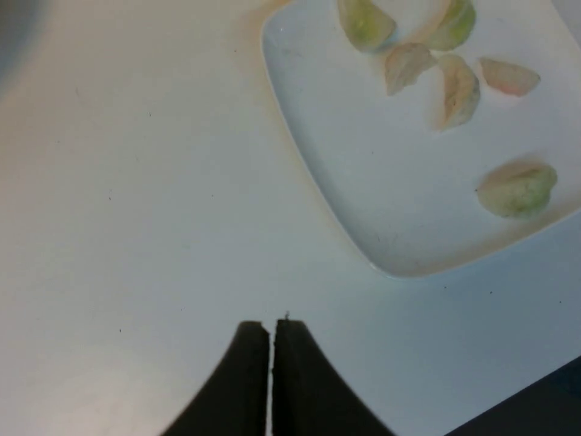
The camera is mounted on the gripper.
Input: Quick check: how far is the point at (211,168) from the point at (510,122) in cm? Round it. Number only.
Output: 23
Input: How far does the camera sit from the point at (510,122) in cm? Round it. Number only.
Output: 44
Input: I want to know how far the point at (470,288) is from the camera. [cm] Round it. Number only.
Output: 41
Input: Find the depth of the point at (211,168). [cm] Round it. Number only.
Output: 41
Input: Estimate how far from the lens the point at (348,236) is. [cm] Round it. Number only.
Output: 40
